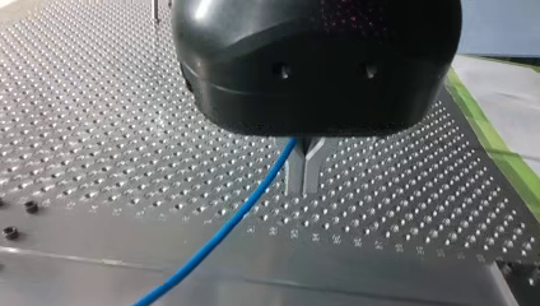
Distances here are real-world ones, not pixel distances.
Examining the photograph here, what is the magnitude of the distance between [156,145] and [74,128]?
0.09m

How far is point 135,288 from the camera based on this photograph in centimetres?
28.6

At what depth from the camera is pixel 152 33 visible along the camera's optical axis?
68.9 centimetres

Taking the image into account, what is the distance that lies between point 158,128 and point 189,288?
0.23 meters

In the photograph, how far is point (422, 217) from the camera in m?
0.40

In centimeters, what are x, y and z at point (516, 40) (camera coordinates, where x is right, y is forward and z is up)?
(61.0, 97.6, 31.4)

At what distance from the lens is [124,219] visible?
336 millimetres

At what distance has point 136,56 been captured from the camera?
60.3 cm

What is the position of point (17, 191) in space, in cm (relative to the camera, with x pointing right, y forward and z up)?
(-22.7, 34.3, -2.4)

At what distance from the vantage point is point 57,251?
301mm

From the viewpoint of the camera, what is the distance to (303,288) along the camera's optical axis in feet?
1.01

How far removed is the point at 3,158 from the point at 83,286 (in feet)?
0.59

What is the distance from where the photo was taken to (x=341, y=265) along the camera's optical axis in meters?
0.33

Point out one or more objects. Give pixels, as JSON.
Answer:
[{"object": "blue cable", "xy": [236, 221]}]

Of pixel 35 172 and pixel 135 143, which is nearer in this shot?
pixel 35 172

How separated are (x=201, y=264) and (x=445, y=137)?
1.327 feet

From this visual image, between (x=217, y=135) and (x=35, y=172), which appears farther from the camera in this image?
(x=217, y=135)
